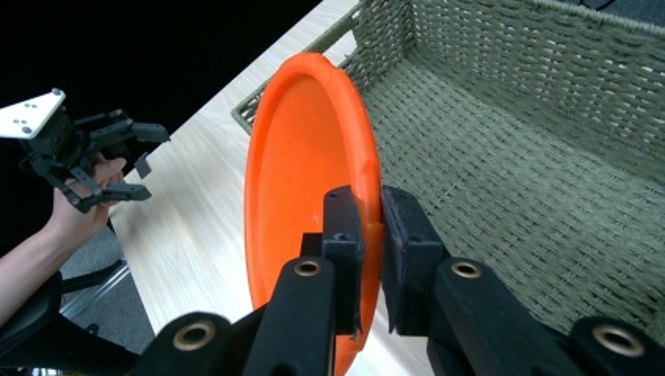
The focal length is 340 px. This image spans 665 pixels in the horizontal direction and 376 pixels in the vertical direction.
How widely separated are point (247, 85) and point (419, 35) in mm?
289

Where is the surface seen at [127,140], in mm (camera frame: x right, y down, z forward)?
(-255, -60, 424)

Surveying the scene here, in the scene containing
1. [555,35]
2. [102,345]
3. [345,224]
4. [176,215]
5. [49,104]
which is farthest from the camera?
[102,345]

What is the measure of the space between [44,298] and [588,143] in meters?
0.676

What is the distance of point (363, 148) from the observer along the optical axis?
0.102m

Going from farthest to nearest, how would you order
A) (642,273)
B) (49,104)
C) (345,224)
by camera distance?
(49,104) → (642,273) → (345,224)

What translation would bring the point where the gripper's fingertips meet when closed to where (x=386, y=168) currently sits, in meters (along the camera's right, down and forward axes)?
(0.055, -0.029, 0.287)

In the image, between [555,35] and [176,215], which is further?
[176,215]

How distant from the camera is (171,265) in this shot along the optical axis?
45.2 centimetres

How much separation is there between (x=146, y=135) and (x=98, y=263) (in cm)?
139.5

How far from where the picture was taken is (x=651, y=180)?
0.300 m

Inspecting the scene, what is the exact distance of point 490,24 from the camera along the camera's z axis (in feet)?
1.132

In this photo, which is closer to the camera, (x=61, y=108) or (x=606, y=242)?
(x=606, y=242)

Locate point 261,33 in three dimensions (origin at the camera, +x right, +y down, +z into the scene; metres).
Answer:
(-0.152, -0.332, 0.730)

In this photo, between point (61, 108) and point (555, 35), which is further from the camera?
point (61, 108)

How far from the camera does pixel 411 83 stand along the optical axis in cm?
44.3

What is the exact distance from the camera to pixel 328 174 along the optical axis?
0.184m

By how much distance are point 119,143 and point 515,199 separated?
459mm

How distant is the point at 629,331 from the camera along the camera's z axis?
0.174 feet

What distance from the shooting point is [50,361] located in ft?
1.663

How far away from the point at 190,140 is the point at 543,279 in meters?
0.519

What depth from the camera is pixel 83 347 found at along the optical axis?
1.801 ft

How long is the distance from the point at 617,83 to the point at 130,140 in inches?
20.31

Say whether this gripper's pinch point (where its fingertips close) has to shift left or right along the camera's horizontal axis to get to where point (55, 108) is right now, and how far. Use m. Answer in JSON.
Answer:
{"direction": "left", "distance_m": 0.296}

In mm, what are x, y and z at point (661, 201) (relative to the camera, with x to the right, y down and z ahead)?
(282, 12, 291)

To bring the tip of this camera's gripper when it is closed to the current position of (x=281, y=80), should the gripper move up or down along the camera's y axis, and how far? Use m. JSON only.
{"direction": "up", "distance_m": 0.066}

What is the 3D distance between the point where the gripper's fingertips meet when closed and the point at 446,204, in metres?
0.267
